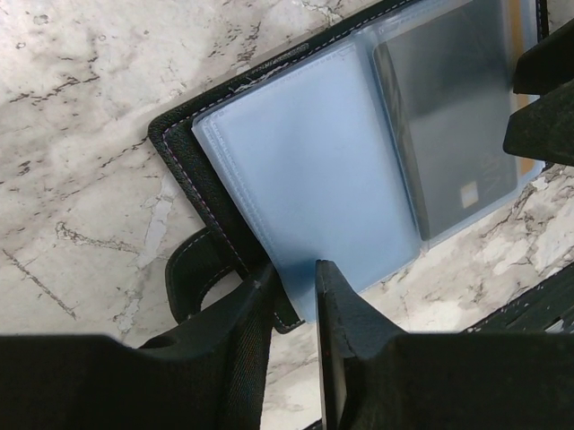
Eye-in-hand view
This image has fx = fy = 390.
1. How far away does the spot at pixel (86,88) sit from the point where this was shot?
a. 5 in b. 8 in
a. 5 in
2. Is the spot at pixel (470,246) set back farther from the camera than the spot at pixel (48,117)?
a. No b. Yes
b. Yes
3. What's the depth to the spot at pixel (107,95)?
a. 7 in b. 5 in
b. 5 in
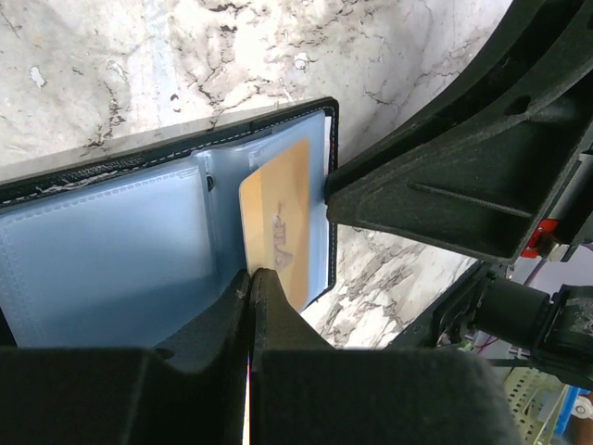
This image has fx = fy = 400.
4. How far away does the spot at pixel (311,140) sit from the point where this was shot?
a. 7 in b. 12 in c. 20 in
a. 7 in
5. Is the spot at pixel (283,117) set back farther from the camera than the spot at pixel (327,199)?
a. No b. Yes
a. No
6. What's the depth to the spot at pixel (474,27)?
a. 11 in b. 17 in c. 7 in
a. 11 in
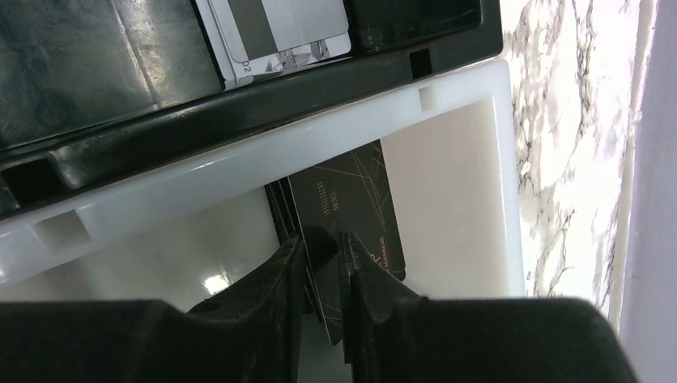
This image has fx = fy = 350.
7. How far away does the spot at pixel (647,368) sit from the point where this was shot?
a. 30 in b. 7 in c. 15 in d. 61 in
c. 15 in
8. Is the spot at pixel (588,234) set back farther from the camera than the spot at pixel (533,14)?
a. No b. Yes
b. Yes
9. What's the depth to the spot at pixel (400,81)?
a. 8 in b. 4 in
b. 4 in
